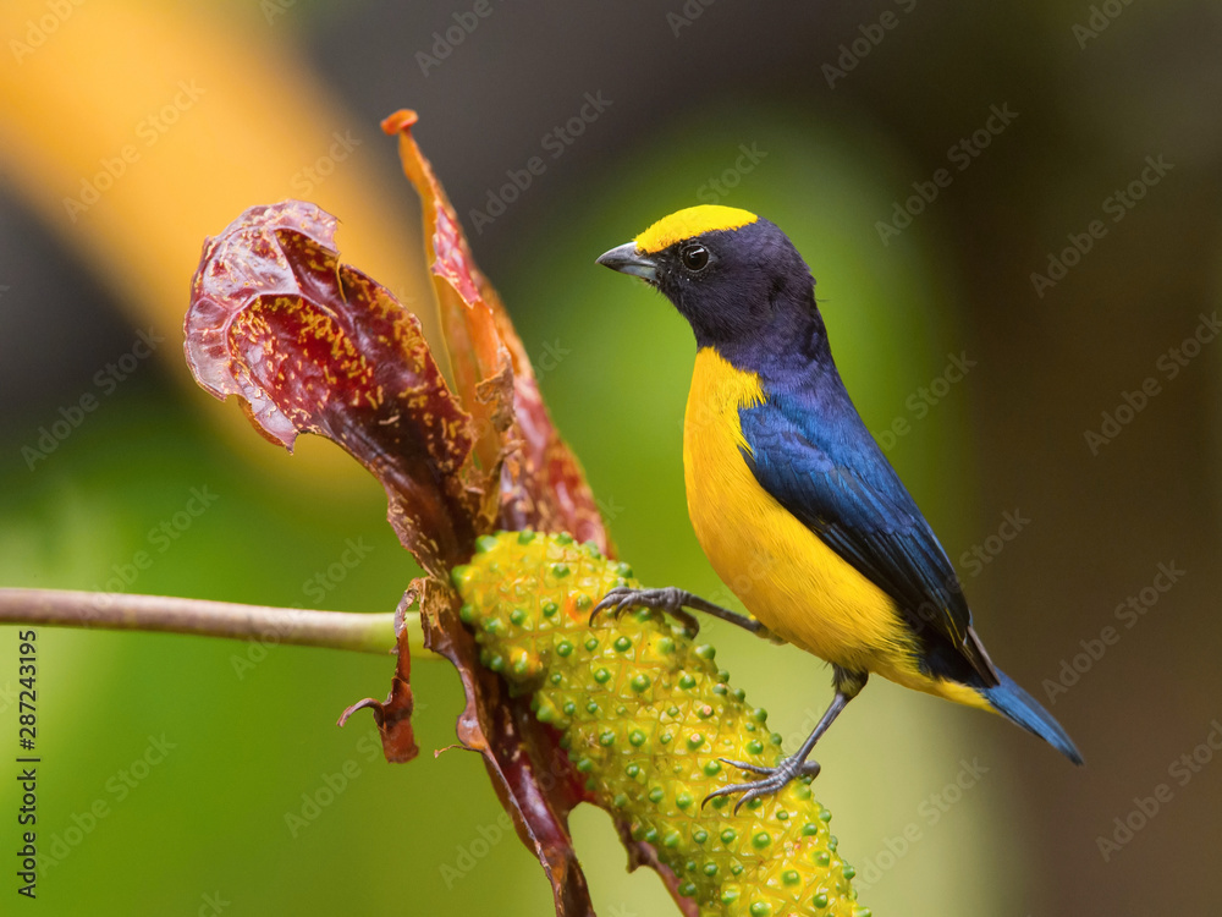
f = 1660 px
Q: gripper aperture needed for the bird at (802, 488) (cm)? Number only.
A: 4.8
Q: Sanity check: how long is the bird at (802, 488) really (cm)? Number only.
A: 9.8
